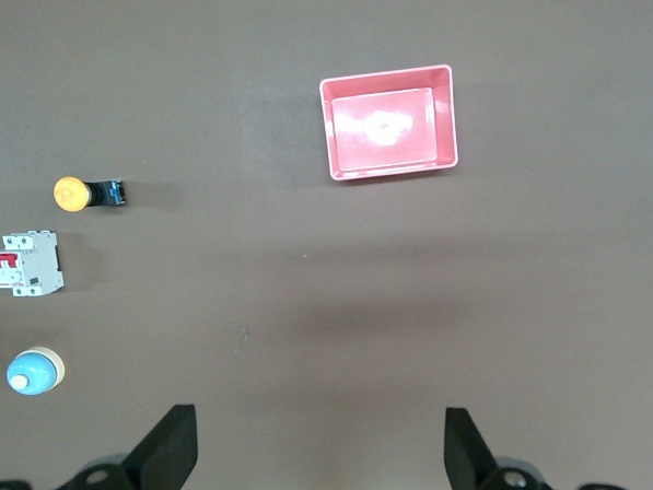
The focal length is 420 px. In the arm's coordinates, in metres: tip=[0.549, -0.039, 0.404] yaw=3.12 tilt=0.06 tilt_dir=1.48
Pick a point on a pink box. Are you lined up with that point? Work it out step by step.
Pink box: at (389, 119)
Going straight down, the gripper lands at: (342, 255)
Gap right in the image: about 0.063 m
Gap up in the image: about 0.172 m
Image right, in the arm's axes = (cos(yaw), sin(yaw)) = (cos(3.12), sin(3.12)) = (-1.000, 0.022)
Image up, in the arm's axes = (-sin(yaw), cos(yaw)) = (-0.022, -1.000)
Move = gap right * image right + gap up * image up = 0.063 * (-1.000, 0.022) + 0.172 * (-0.022, -1.000) = (-0.067, -0.171) m
Goal = tip + move = (0.549, -0.039) + (-0.067, -0.171) = (0.482, -0.210) m
Length of the move = sqrt((-0.067)^2 + (-0.171)^2) = 0.184 m
Lined up (within 0.02 m)? 0.184 >= 0.02, so no
